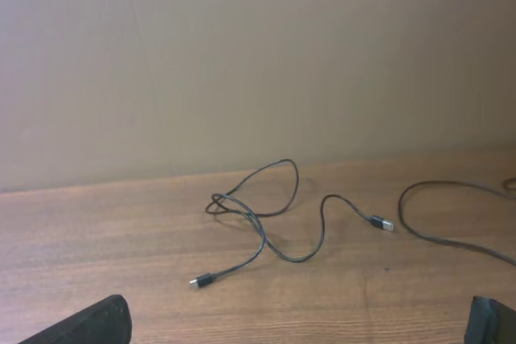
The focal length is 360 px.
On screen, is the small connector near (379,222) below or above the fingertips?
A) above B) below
A) above

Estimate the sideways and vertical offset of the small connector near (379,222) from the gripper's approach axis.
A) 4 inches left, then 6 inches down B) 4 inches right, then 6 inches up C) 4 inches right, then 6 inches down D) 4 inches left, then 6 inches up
C) 4 inches right, then 6 inches down

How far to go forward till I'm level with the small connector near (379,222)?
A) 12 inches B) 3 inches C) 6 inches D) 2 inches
A) 12 inches

